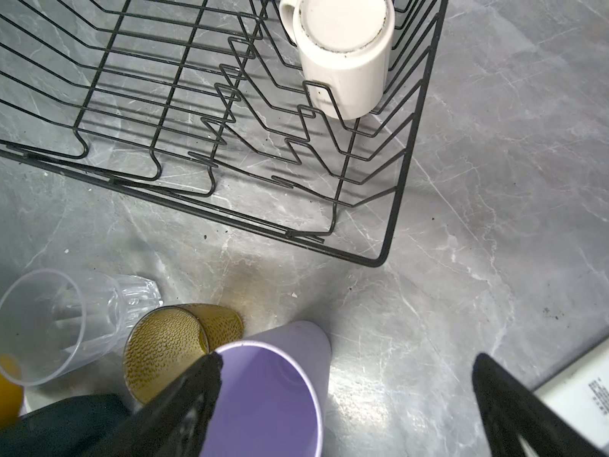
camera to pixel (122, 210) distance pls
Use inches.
13.8 inches

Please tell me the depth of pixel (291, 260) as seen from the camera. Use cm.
29.0 centimetres

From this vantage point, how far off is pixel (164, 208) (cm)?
33.7 centimetres

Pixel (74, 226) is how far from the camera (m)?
0.362 metres

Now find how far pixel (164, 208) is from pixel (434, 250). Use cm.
31.6 centimetres

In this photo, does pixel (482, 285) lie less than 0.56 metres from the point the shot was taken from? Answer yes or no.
Yes

